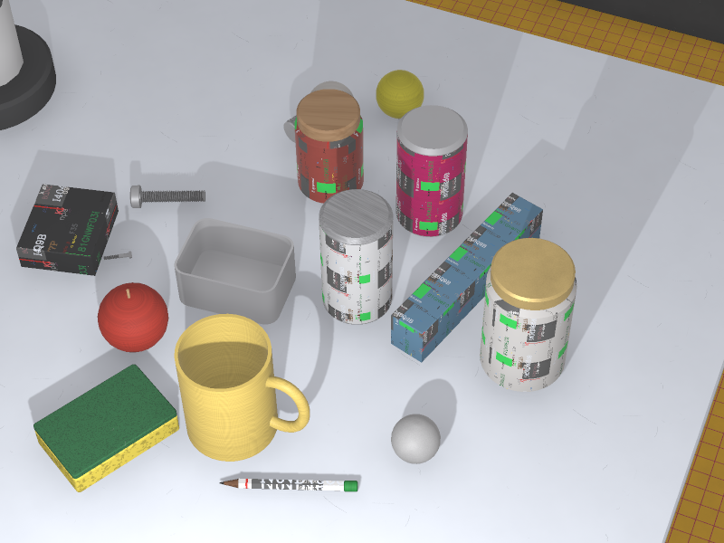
Query: How far from the camera would you say the pencil located at column 293, row 484 is?
1: 1.29 meters
2: 2.12 meters
Result: 1
Query: I need to know: is the bolt located at column 163, row 196 over 3 meters from the camera?
1: No
2: Yes
Result: 1
Query: Which has the lower depth value, the spot at pixel column 288, row 165 or the can located at column 357, row 256?
1: the can located at column 357, row 256
2: the spot at pixel column 288, row 165
Result: 1
Query: For the log: distance between the bolt located at column 163, row 196 and the can located at column 357, row 256?
1: 0.14 meters
2: 0.26 meters
Result: 2
Query: How far is the spot at pixel column 368, row 294 located from the spot at pixel column 280, row 482?
1: 0.10 meters
2: 0.37 meters
3: 0.20 meters
4: 0.71 meters
Result: 3
